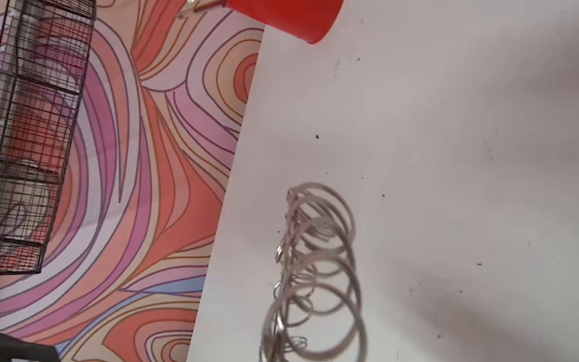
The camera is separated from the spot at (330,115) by 15.4 inches.
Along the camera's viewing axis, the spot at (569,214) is 6.9 inches out.
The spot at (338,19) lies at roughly 16.6 inches from the camera.
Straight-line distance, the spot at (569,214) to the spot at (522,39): 3.6 inches.
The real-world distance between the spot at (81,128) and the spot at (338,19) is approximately 18.2 inches.
